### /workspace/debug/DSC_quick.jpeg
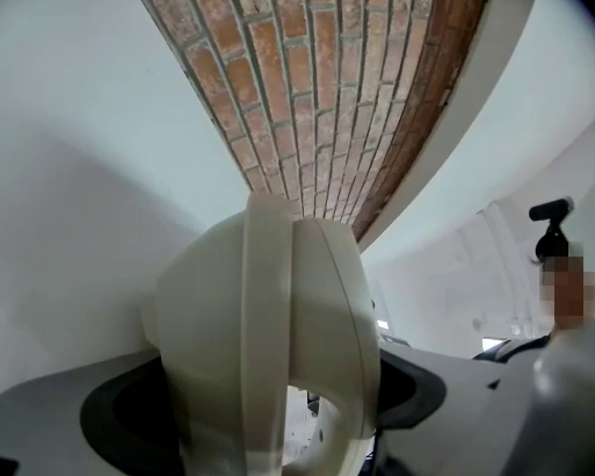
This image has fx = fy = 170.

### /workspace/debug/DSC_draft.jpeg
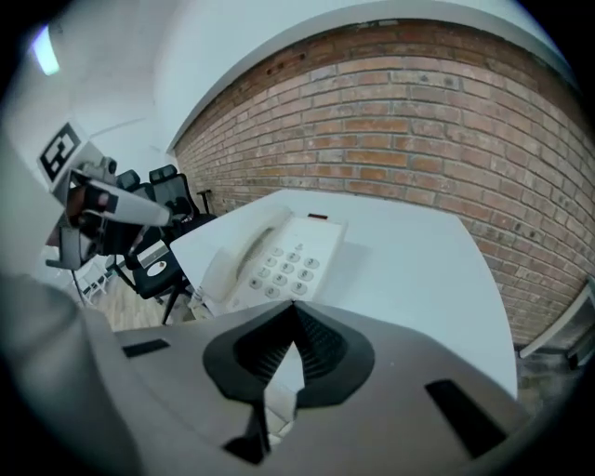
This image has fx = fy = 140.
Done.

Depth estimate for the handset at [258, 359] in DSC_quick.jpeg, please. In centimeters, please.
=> about 4.9 cm
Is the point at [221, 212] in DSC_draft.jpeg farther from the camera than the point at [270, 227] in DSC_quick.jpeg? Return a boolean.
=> true
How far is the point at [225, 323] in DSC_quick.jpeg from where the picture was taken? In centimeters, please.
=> about 5.4 cm
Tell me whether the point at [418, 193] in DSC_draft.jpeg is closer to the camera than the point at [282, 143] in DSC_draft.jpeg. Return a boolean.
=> true
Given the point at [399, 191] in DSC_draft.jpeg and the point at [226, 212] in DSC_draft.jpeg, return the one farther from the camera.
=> the point at [226, 212] in DSC_draft.jpeg
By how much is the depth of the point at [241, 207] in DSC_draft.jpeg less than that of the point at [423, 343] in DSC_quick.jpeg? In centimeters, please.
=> 201.3 cm
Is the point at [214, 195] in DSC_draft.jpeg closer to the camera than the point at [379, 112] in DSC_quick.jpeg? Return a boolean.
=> false
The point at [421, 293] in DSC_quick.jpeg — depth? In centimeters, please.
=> about 263.8 cm
